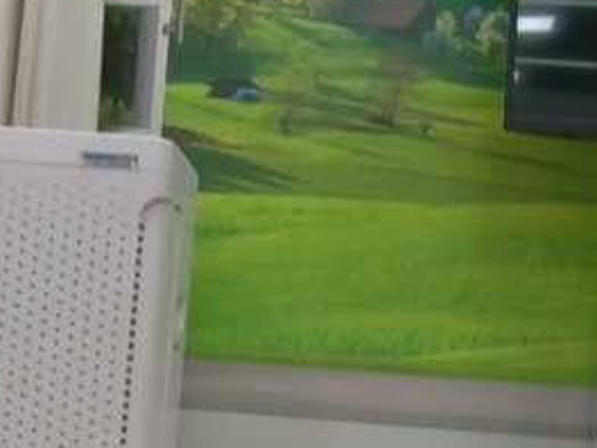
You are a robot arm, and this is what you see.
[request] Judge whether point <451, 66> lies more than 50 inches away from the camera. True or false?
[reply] true
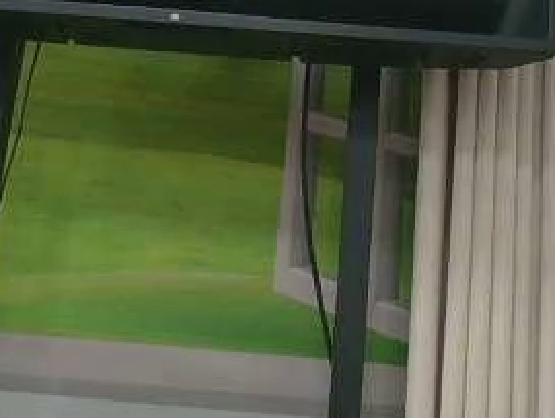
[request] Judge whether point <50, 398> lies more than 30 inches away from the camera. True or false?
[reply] true
